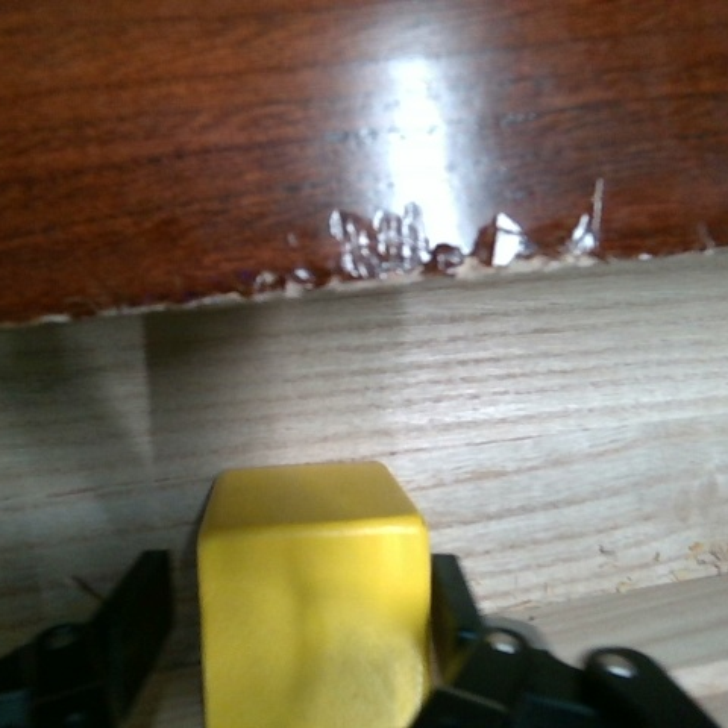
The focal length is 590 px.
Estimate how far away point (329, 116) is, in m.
0.080
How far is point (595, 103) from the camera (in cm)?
8.5
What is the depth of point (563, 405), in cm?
18.0
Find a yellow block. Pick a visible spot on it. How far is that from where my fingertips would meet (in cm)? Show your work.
Where the fingertips would meet: at (304, 579), depth ≈ 16.4 cm
Yellow block: at (314, 552), depth ≈ 12.2 cm
Ahead = object depth − fingertip depth = 12.2 − 16.4 = -4.2 cm
Right of the fingertips ≈ 0.5 cm
Down from the fingertips ≈ -2.1 cm
Total distance = √(ahead² + right² + down²) = √((-4.2)² + 0.5² + (-2.1)²) = 4.7 cm
